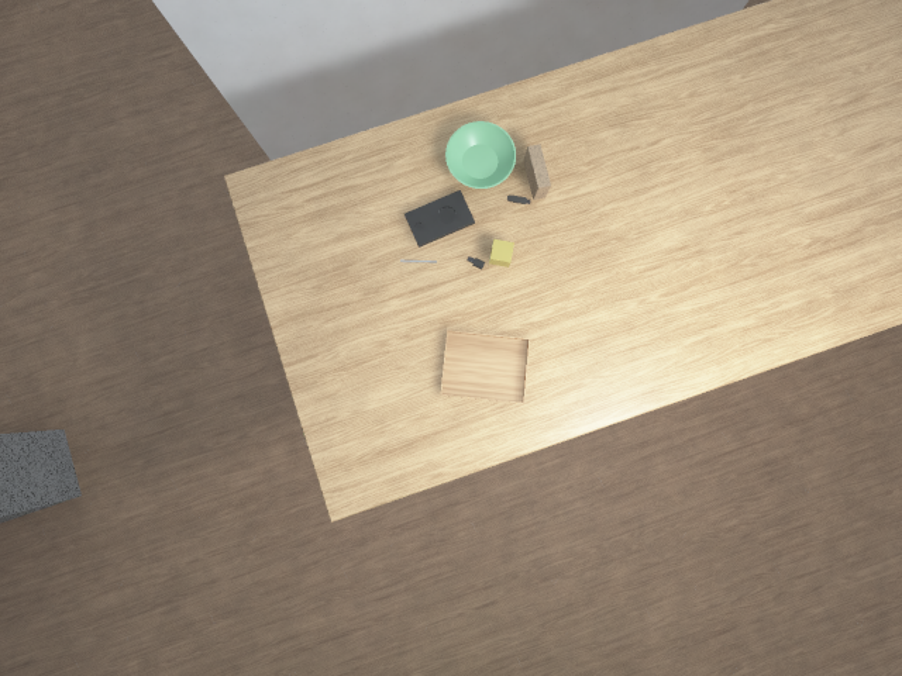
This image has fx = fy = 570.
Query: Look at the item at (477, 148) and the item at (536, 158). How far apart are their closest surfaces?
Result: 1.6 cm
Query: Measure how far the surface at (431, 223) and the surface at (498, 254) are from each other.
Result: 12.8 cm
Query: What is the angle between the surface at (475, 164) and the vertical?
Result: 90 deg
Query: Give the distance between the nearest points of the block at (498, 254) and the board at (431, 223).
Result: 4.8 cm
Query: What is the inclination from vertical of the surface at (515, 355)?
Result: 90 deg
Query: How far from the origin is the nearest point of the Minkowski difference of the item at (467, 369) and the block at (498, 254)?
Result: 12.1 cm
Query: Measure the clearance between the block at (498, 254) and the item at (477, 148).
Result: 8.9 cm
